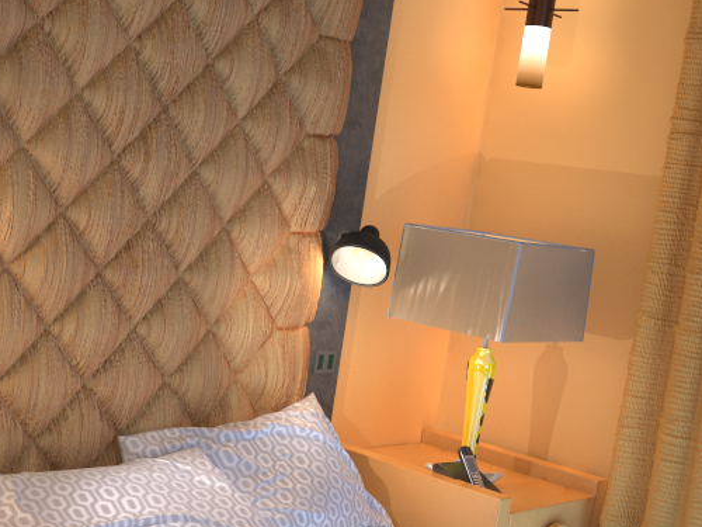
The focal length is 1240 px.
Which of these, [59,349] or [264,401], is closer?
[59,349]

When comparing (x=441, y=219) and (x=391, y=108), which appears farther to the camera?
(x=441, y=219)

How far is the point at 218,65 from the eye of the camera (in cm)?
336

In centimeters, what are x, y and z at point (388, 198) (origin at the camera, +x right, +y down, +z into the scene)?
(12, -22, 419)

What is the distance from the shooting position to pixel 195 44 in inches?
128

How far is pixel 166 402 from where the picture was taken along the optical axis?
3386 mm

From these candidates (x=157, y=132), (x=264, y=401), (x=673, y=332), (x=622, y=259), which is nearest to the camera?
(x=157, y=132)

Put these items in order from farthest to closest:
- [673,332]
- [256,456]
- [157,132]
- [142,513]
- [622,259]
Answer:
[622,259] > [673,332] > [256,456] > [157,132] > [142,513]

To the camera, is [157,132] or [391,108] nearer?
[157,132]

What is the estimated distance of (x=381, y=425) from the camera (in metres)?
4.36

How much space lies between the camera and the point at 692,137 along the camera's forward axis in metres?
3.91

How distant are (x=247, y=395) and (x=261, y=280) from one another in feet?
1.15

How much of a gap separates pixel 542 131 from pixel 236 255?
1410mm

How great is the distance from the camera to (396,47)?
4.09 meters

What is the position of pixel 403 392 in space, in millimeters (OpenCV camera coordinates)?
(183, 456, 4442)

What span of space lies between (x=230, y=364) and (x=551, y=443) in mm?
1313

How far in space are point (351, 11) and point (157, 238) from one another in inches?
38.2

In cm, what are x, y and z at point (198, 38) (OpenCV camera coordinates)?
(-40, -60, 328)

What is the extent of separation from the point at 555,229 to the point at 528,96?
485 mm

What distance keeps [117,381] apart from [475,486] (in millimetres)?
1176

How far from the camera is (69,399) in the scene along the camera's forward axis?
3.14 metres

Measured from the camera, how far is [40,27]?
9.45ft

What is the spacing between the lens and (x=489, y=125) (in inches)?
179
